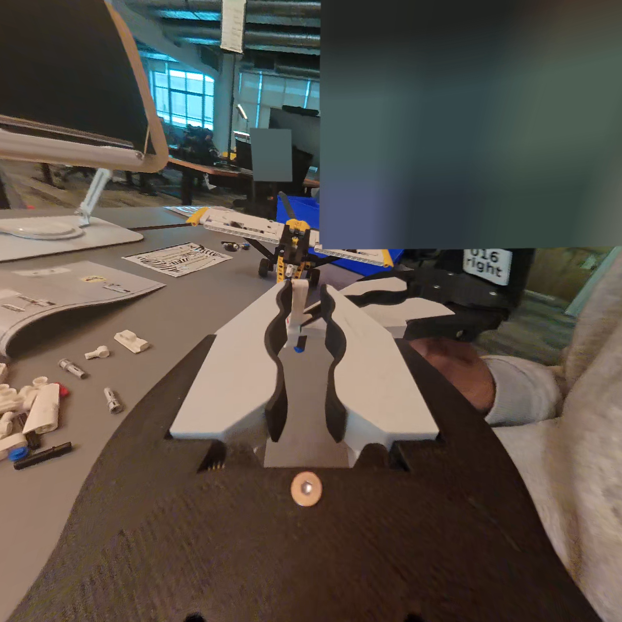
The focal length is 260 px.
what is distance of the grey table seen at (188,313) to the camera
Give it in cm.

31.5

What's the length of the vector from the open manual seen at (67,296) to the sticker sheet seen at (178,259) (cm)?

19.5

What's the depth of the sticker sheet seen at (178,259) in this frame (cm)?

44.4

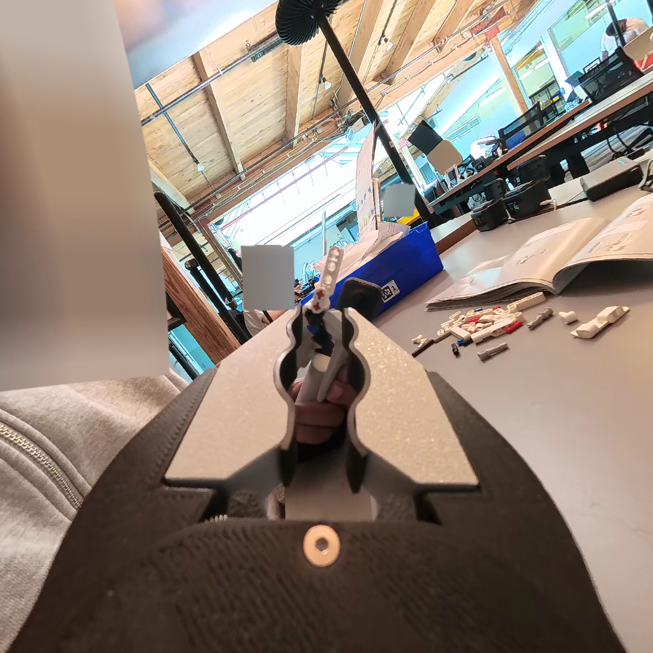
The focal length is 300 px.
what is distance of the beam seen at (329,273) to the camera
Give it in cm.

17.6

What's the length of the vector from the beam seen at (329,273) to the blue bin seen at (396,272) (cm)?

46.2

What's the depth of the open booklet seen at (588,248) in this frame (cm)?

27.3

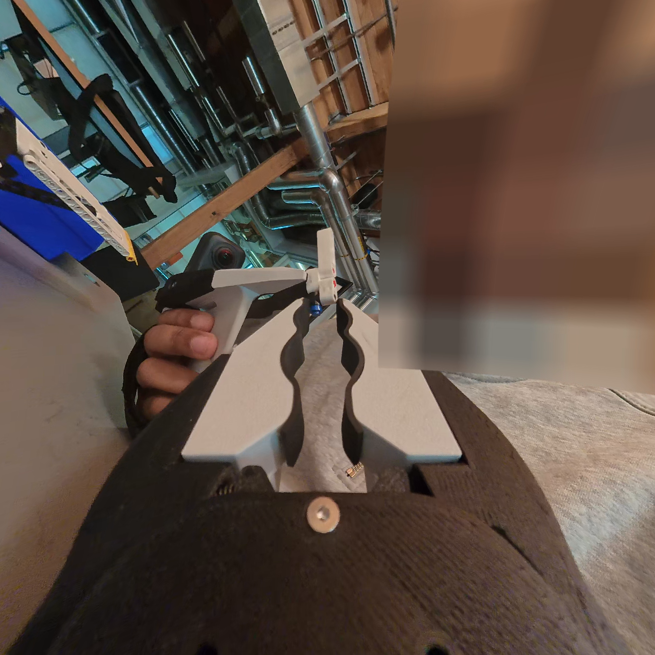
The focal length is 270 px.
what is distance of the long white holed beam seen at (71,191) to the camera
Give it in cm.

23.9

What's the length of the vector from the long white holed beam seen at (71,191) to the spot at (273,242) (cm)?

471.6

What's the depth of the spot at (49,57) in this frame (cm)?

114.2

